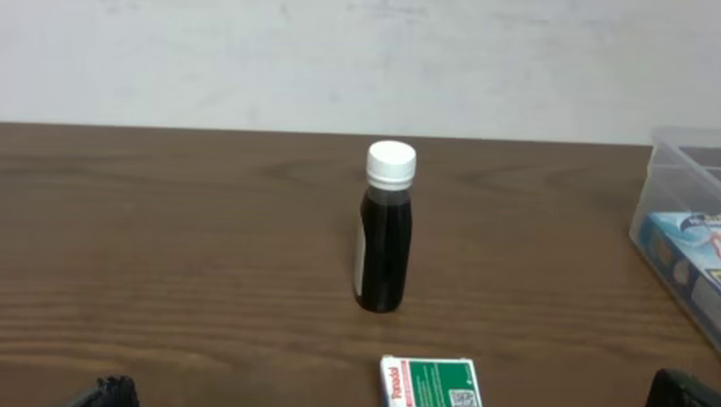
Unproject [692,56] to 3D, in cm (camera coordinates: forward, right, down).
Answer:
(59.4, 38.1, -16.8)

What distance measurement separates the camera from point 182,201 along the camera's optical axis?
481 mm

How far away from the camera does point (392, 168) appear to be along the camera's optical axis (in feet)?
1.049

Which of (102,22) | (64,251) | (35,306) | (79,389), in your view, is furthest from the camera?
(102,22)

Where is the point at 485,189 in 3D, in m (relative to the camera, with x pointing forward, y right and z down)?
(0.531, 0.126, -0.014)

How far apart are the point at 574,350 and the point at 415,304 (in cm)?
11.0

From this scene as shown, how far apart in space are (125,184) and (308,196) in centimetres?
17.0

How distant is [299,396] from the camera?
0.303 metres

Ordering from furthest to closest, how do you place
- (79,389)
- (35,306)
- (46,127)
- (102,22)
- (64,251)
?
(46,127)
(102,22)
(64,251)
(35,306)
(79,389)

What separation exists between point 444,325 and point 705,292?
0.188 meters

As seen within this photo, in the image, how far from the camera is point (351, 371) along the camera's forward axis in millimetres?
321

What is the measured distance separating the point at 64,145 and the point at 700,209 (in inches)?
23.02

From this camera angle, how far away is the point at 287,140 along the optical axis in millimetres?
605

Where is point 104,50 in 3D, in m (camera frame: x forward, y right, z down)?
(0.566, -0.268, -0.160)

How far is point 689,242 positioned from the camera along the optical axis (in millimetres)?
390

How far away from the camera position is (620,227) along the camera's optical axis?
1.585 ft

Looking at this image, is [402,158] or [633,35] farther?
[633,35]

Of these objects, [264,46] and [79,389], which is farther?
[264,46]

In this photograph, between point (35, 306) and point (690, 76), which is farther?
point (690, 76)

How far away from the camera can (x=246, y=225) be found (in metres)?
0.452

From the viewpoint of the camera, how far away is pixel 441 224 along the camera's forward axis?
0.471 meters

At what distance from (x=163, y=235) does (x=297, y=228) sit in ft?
0.352

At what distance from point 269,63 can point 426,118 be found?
18.7 centimetres
